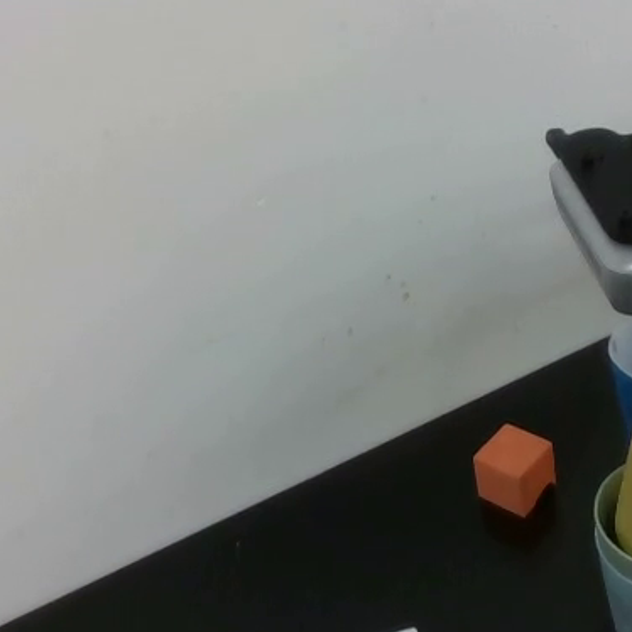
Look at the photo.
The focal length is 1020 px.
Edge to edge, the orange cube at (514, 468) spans 53 mm.
